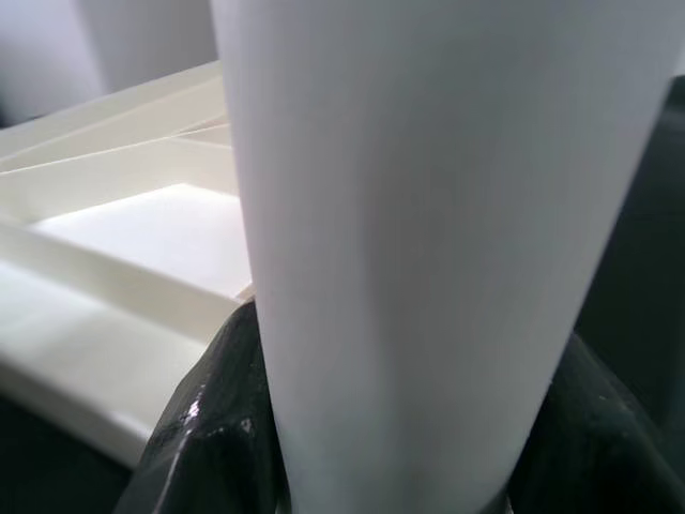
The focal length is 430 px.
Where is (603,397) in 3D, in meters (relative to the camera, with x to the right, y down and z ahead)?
(0.034, 0.019, 0.057)

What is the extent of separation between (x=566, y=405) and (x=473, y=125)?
0.128ft

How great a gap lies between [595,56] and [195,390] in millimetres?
62

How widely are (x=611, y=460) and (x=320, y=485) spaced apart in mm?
38

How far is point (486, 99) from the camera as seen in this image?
44 mm

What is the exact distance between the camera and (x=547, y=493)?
0.191 feet

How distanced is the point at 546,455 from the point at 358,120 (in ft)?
0.165

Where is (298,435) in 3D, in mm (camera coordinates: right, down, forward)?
(-6, 25, 59)

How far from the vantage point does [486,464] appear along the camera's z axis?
57mm

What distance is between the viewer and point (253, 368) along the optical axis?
2.42 inches

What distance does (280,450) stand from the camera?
6.2 cm

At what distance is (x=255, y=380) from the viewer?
6.0 cm

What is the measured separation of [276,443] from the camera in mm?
61

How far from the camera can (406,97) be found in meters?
0.045
